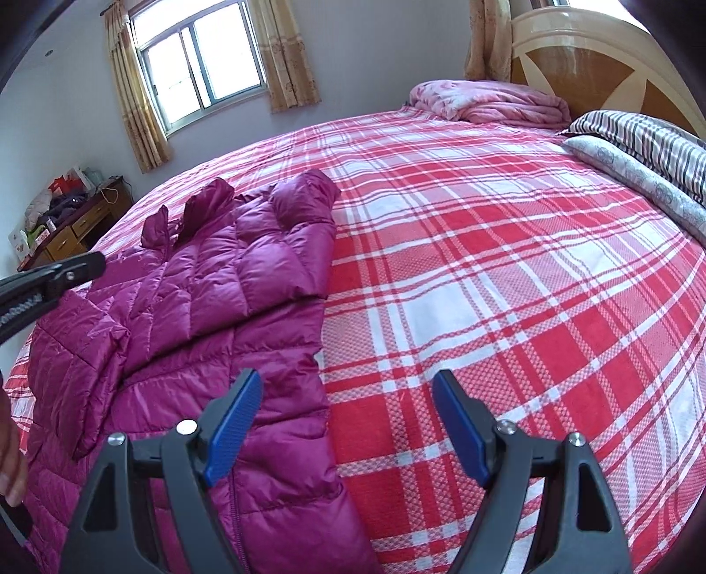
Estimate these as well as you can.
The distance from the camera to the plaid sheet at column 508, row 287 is 6.5 in.
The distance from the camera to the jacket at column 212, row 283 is 7.5 in.
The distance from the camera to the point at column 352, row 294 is 7.8 in.
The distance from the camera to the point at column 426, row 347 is 5.9 in.
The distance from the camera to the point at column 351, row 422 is 5.0 in.
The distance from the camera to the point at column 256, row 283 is 6.9 in.
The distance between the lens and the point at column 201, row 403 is 5.2 in.
